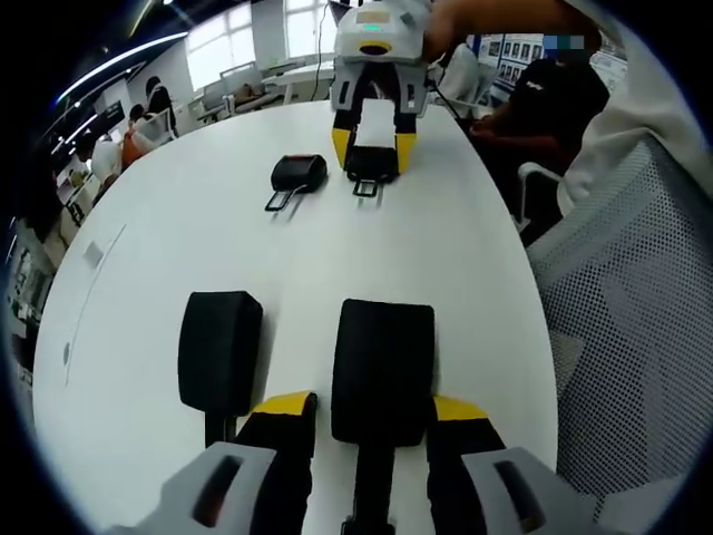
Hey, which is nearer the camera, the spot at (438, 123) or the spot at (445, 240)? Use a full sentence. Of the spot at (438, 123) and the spot at (445, 240), nearest the camera position is the spot at (445, 240).
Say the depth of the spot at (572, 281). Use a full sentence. Relative to the camera, the spot at (572, 281) sits at a depth of 14.9 centimetres.
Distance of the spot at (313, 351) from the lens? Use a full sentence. Relative to the camera, the spot at (313, 351) sits at a depth of 13.8 centimetres.
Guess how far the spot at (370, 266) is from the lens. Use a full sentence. The camera is separated from the spot at (370, 266) by 17.2 centimetres.
